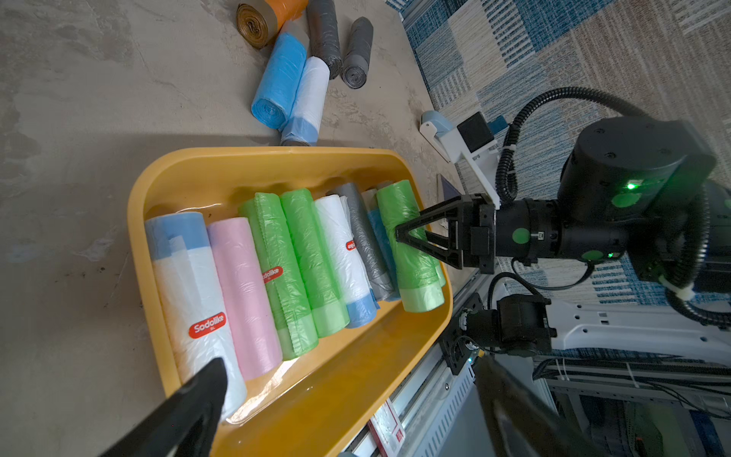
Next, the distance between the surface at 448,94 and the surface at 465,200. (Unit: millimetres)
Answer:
Somewhere around 597 millimetres.
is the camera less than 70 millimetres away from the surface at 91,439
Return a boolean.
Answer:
false
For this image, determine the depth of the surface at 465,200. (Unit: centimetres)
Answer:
The depth is 26.1 centimetres.
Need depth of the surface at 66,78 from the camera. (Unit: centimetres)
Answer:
Around 21.1 centimetres.
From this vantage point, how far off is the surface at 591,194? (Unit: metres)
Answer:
That's 0.202 metres.
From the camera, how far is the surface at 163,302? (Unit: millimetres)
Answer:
182 millimetres, roughly.
